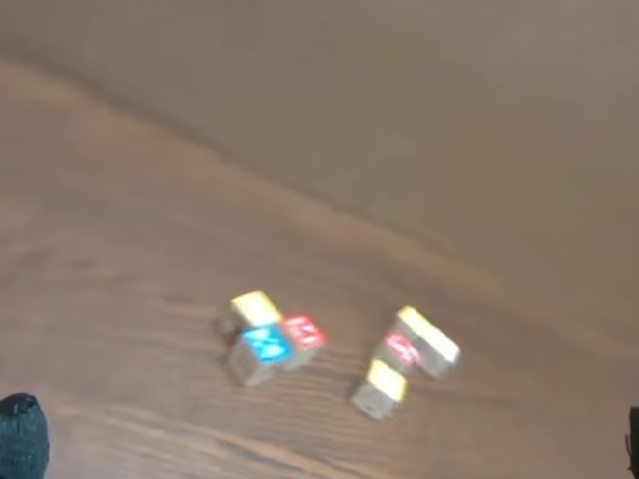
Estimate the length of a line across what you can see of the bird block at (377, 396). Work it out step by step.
True span ≈ 4.1 cm
Edge pixels: (367, 415), (392, 371)
Span in the image = √((392 - 367)² + (415 - 371)²) = 51 px
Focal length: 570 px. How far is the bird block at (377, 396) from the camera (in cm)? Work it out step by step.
Depth = focal length × true span / span in the image = 570 × 4.1 / 51 = 45.8 cm
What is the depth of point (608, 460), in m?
0.619
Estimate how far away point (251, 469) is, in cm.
37.2
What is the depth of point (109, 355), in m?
0.378
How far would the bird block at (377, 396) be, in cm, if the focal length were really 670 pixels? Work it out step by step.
Depth = focal length × true span / span in the image = 670 × 4.1 / 51 = 53.9 cm
